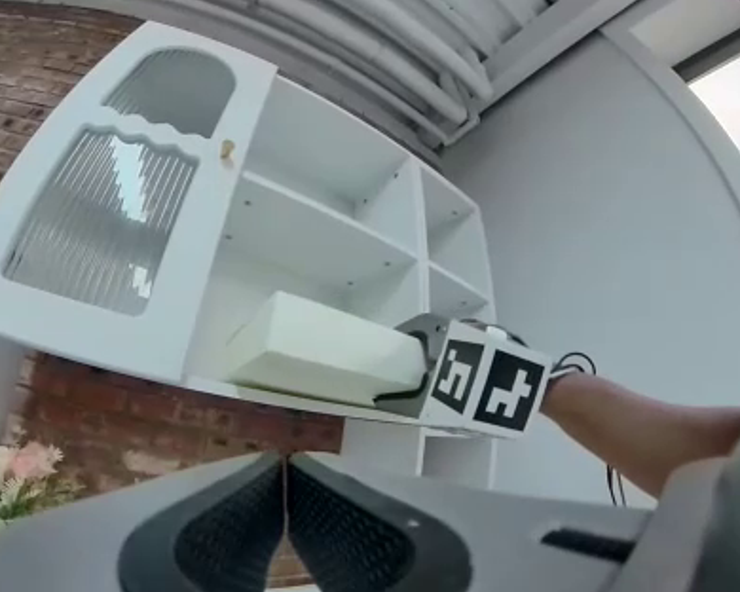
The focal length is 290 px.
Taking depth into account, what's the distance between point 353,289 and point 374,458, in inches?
15.8
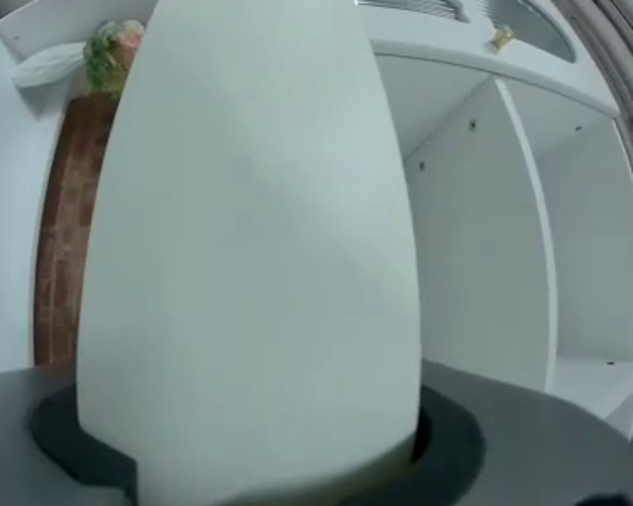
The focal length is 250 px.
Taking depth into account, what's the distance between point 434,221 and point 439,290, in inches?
3.9
